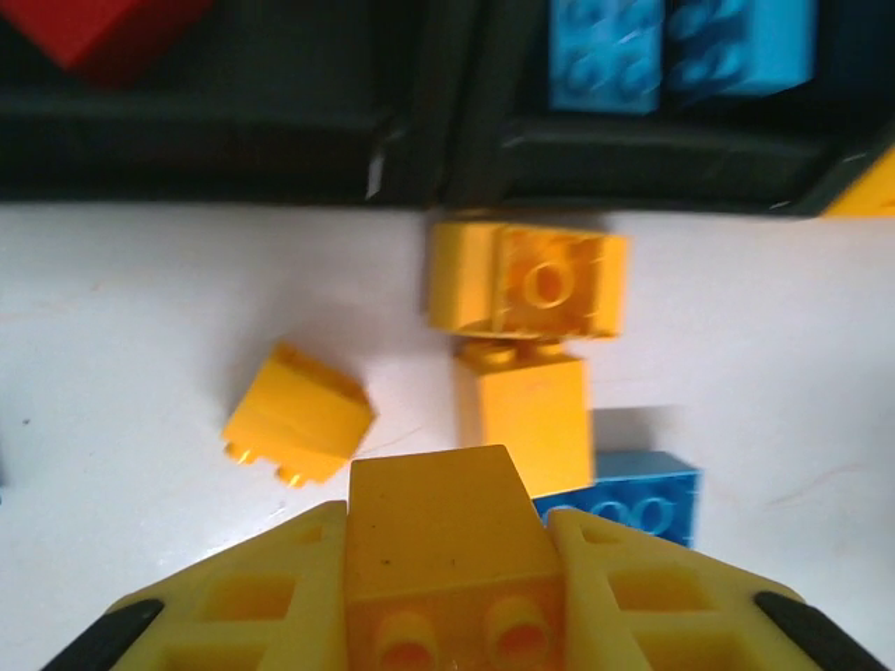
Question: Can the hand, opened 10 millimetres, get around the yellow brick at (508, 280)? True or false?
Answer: False.

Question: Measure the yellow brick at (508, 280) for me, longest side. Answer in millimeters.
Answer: 58

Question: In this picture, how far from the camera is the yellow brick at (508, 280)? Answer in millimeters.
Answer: 159

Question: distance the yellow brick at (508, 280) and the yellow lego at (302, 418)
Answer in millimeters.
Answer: 68

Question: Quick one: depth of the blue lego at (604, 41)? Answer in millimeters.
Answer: 153

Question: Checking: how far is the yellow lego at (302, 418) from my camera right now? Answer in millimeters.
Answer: 138

